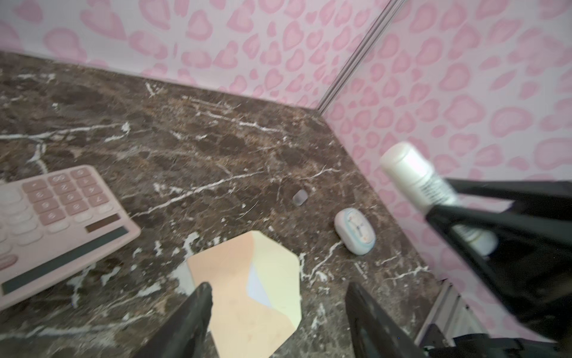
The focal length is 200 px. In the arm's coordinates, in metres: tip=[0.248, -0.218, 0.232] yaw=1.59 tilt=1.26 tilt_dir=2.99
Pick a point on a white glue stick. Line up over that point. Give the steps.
White glue stick: at (410, 170)
Where the gripper would land: (185, 346)
Offset right in the picture ~ 0.070 m
Offset up in the picture ~ 0.064 m
Picture right, in the arm's axes = (cos(yaw), sin(yaw)) = (cos(1.59), sin(1.59)) = (-0.019, 1.000)
Picture up, in the arm's axes = (-sin(yaw), cos(yaw)) = (-1.000, -0.019)
Move = offset right * picture right + offset up * picture up = 0.070 * (-0.019, 1.000) + 0.064 * (-1.000, -0.019) = (-0.065, 0.069) m
Target = tip + move = (0.248, -0.218) + (-0.065, 0.069) = (0.183, -0.149) m
Length of the move = sqrt((-0.065)**2 + 0.069**2) = 0.095 m
Lined up already (within 0.02 m)? 0.095 >= 0.02, so no
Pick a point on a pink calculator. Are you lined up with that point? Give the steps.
Pink calculator: at (66, 223)
Where the gripper would land: (185, 346)
Offset right in the picture ~ -0.165 m
Offset up in the picture ~ 0.097 m
Picture right, in the arm's axes = (cos(yaw), sin(yaw)) = (cos(1.59), sin(1.59)) = (-0.019, 1.000)
Picture up, in the arm's axes = (-sin(yaw), cos(yaw)) = (-1.000, -0.019)
Move = offset right * picture right + offset up * picture up = -0.165 * (-0.019, 1.000) + 0.097 * (-1.000, -0.019) = (-0.094, -0.167) m
Target = tip + move = (0.248, -0.218) + (-0.094, -0.167) = (0.154, -0.385) m
Length of the move = sqrt((-0.094)**2 + (-0.167)**2) = 0.192 m
Lined up (within 0.02 m)? 0.192 >= 0.02, so no
